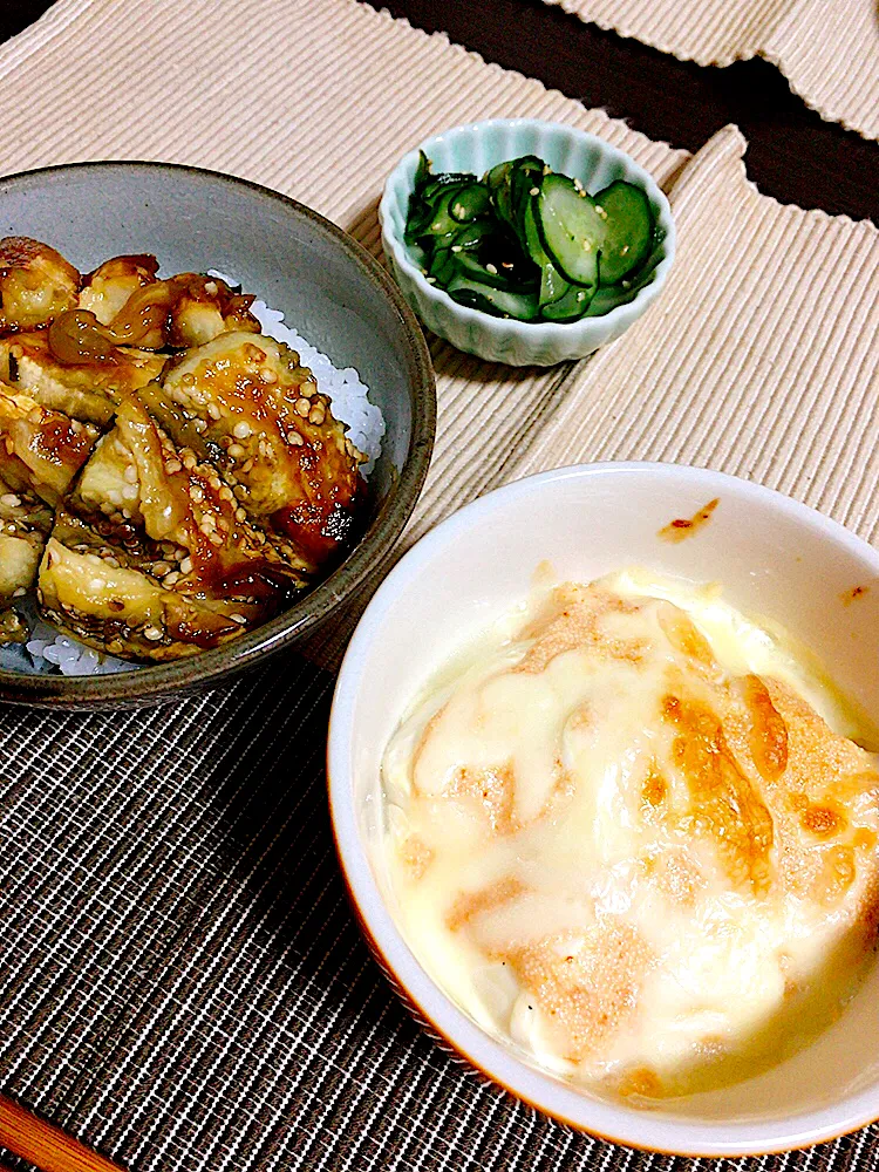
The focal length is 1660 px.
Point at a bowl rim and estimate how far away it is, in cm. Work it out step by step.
Pixel: (512, 322)
Opposite edges: (379, 208), (669, 266)
Apparent size = sqrt((669 - 379)**2 + (266 - 208)**2) = 296 px
True size ~ 8.7 cm
Distance from the camera = focal length * true size / apparent size = 1660 * 8.7 / 296 = 48.8 cm
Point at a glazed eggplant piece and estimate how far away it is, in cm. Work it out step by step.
Pixel: (158, 551)
Opposite edges: (76, 490), (261, 621)
Apparent size = sqrt((261 - 76)**2 + (621 - 490)**2) = 227 px
True size ~ 5.4 cm
Distance from the camera = focal length * true size / apparent size = 1660 * 5.4 / 227 = 39.5 cm
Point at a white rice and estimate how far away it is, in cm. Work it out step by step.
Pixel: (345, 413)
Opposite edges: (49, 669), (345, 367)
Apparent size = sqrt((345 - 49)**2 + (669 - 367)**2) = 423 px
True size ~ 11.4 cm
Distance from the camera = focal length * true size / apparent size = 1660 * 11.4 / 423 = 44.7 cm
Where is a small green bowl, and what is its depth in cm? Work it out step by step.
Pixel: (564, 161)
Opposite edges: (397, 165), (644, 311)
Apparent size = sqrt((644 - 397)**2 + (311 - 165)**2) = 287 px
True size ~ 8.6 cm
Distance from the camera = focal length * true size / apparent size = 1660 * 8.6 / 287 = 49.7 cm
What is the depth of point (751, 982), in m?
0.356
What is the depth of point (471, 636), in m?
0.402
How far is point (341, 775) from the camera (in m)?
0.357
